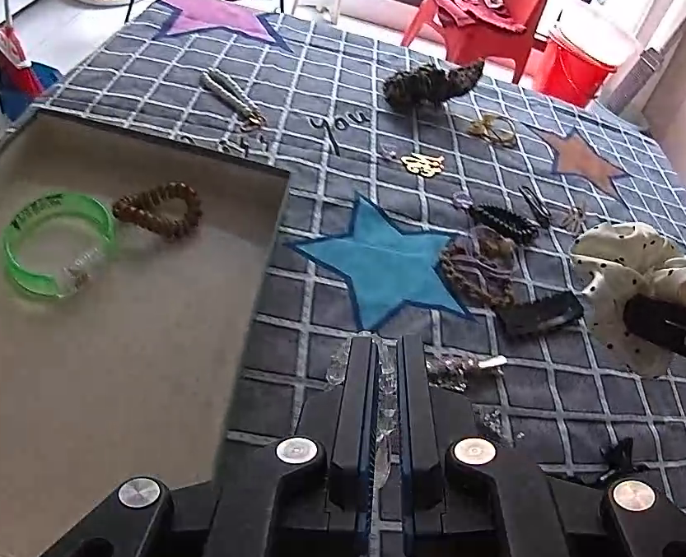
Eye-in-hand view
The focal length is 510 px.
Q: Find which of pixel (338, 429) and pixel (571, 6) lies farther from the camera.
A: pixel (571, 6)
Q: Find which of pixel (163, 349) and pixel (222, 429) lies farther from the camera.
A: pixel (163, 349)
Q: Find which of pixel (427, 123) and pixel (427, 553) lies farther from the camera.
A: pixel (427, 123)
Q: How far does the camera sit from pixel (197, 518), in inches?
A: 2.8
